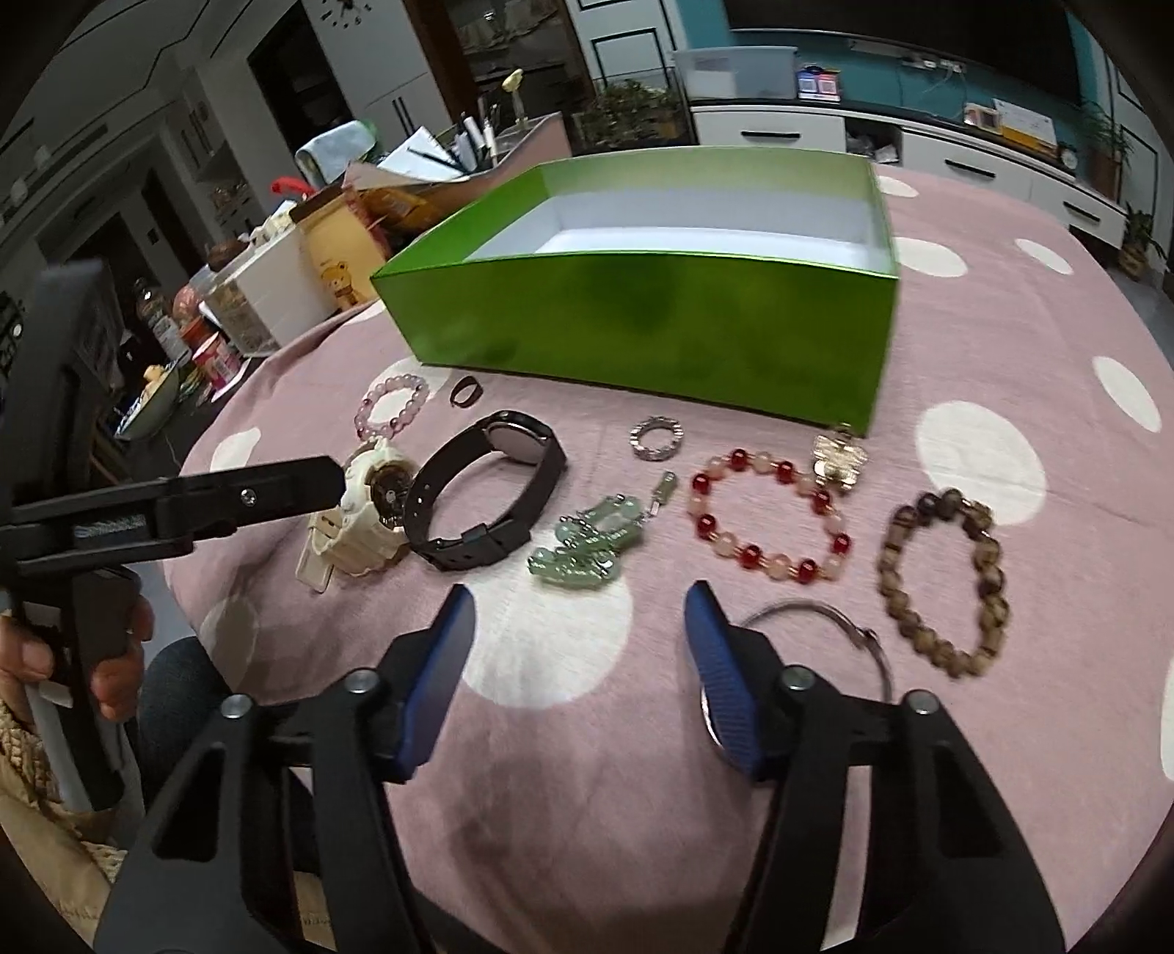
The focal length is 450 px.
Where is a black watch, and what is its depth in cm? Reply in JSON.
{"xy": [519, 435], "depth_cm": 18.3}
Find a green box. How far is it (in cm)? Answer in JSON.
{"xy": [735, 276], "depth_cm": 13.7}
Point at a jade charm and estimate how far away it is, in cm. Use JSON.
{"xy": [593, 538], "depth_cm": 15.6}
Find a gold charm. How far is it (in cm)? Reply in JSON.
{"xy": [837, 459], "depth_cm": 14.6}
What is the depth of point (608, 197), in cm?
32.6
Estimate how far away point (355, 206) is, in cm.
41.4
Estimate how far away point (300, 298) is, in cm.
39.8
